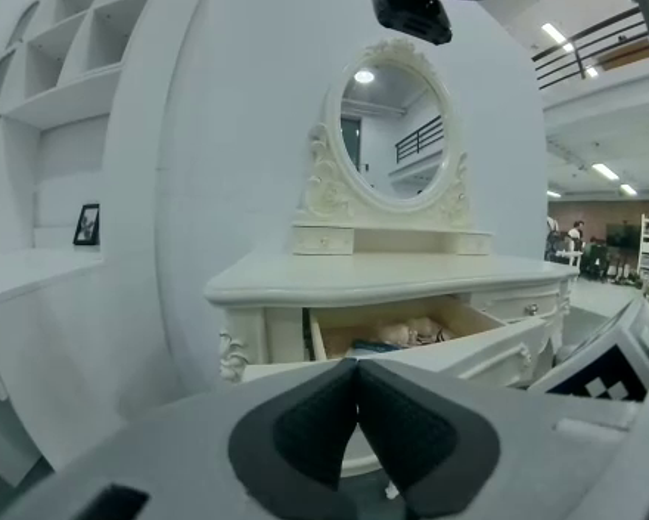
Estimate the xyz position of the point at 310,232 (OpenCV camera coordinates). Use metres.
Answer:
(-0.039, -0.074, 0.602)

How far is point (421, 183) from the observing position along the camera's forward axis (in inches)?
31.06

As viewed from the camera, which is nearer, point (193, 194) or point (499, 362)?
point (499, 362)

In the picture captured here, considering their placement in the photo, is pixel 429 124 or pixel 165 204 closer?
pixel 165 204

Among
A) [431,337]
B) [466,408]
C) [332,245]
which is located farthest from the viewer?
[332,245]

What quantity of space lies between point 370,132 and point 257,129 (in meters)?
0.398

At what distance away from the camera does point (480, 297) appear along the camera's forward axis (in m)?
0.400

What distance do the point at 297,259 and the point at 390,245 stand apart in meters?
0.323

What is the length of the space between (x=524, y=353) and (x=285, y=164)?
76.9 cm

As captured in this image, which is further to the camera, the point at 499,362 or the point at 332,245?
the point at 332,245

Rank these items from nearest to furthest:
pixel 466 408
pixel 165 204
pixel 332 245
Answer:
1. pixel 466 408
2. pixel 332 245
3. pixel 165 204

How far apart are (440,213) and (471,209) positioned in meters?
0.190

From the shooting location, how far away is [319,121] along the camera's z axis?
2.230ft

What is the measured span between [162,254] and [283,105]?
650 mm

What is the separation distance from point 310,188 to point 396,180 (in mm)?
326

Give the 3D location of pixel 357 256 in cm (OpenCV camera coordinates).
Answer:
(9.2, -1.0, 61.3)

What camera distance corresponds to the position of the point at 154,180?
0.638 metres

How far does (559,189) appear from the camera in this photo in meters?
3.299

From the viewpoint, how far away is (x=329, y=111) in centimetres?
65.9

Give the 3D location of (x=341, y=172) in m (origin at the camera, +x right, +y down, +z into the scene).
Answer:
(0.051, -0.288, 0.697)

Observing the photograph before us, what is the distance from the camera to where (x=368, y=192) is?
71.8 centimetres

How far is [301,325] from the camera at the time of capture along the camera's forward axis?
0.376m

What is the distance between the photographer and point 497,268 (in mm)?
470
